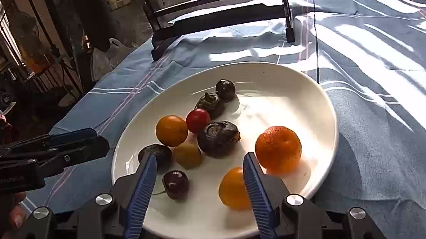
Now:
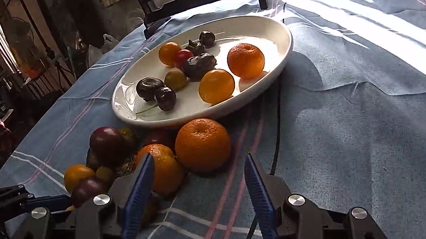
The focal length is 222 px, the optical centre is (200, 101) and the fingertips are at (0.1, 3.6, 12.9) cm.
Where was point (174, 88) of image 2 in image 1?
[187, 168]
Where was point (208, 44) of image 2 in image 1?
[228, 98]
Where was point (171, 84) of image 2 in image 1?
[182, 163]
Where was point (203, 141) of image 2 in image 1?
out of view
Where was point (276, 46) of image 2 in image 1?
[316, 126]
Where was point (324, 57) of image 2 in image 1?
[369, 151]
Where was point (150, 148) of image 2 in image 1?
out of view
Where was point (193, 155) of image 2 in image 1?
out of view
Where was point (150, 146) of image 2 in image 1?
out of view
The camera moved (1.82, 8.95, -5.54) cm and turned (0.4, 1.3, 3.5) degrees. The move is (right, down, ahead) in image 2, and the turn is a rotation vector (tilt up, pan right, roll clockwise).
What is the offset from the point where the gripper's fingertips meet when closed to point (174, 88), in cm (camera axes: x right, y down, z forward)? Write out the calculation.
In image 1: (187, 168)
Lens distortion: small
Corrected for the turn = (187, 168) rotated by (-0.4, -1.3, -3.5) degrees = (186, 171)
Shift in y = 171 - 88 = 83 px
Pixels from centre = 171 - 101 = 70 px
Depth = (focal length × move down - pixels from centre × move ahead) / shift = (222 × 8.95 - 70 × (-5.54)) / 83 = (1986.9 - (-387.8)) / 83 = 2374.7 / 83 = 28.6 cm
Right of the camera = (x - centre x) × depth / focal length = (174 - 200) × 28.6 / 222 = -3.3 cm
Down from the camera = (y - centre y) × depth / focal length = (88 - 101) × 28.6 / 222 = -1.7 cm
Offset = (right, down, depth) - fingertips = (-3.3, -1.7, 28.6) - (0.1, 3.6, 12.9) = (-3.4, -5.3, 15.7) cm
If I closed now, would that point be between the fingertips? no
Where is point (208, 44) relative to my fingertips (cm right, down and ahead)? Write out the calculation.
In image 1: (228, 98)
Lens distortion: small
Corrected for the turn = (228, 98) rotated by (-0.4, -1.3, -3.5) degrees = (223, 98)
Shift in y = 98 - 44 = 54 px
Pixels from centre = 98 - 101 = -3 px
Depth = (focal length × move down - pixels from centre × move ahead) / shift = (222 × 8.95 - (-3) × (-5.54)) / 54 = (1986.9 - 16.62) / 54 = 1970.28 / 54 = 36.5 cm
Right of the camera ≈ 1.4 cm
Down from the camera ≈ -9.6 cm
Offset = (right, down, depth) - fingertips = (1.4, -9.6, 36.5) - (0.1, 3.6, 12.9) = (1.3, -13.2, 23.6) cm
If I closed now, would that point be between the fingertips? no
